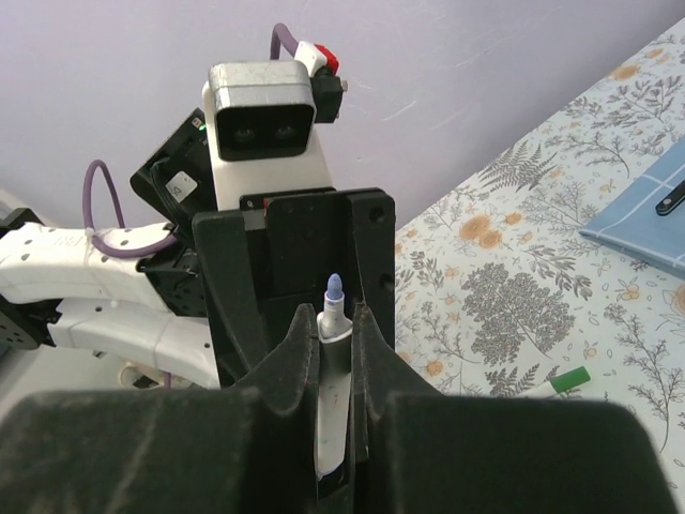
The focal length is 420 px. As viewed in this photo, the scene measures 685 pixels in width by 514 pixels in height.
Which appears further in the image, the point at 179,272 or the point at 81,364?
the point at 81,364

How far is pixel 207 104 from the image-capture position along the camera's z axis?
0.183 m

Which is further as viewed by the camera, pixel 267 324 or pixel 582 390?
pixel 582 390

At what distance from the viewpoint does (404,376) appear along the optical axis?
0.085m

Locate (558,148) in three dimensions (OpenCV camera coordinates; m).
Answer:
(0.293, -0.154, 0.568)

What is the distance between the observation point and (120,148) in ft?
2.051

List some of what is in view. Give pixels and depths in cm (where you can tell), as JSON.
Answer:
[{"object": "dark green cap", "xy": [569, 376], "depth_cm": 35.6}, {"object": "slim white pen", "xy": [338, 359]}]

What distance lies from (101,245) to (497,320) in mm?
391

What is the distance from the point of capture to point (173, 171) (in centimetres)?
24.9

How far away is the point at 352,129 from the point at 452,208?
0.195m

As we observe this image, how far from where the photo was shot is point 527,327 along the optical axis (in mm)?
424

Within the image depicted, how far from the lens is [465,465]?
3.1 cm

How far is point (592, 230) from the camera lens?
1.411ft

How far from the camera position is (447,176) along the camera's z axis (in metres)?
0.700

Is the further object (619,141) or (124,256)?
(619,141)

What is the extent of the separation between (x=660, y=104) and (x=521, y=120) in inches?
7.67

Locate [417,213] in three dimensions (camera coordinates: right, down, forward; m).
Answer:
(0.131, -0.084, 0.734)

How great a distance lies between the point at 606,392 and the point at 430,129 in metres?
0.453
